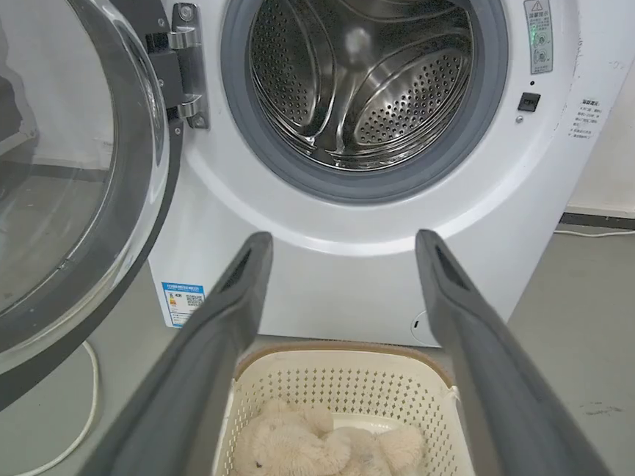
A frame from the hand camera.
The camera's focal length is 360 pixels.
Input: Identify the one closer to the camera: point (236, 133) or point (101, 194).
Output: point (101, 194)
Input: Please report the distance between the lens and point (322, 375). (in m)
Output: roughly 0.529 m
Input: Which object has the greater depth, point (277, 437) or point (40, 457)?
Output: point (40, 457)
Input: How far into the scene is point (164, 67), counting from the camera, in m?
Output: roughly 0.373 m
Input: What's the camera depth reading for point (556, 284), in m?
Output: roughly 0.842 m
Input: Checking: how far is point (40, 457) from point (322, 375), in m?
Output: roughly 0.401 m
